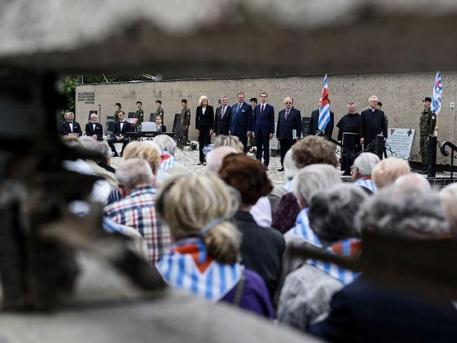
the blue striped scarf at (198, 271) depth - 4.96 meters
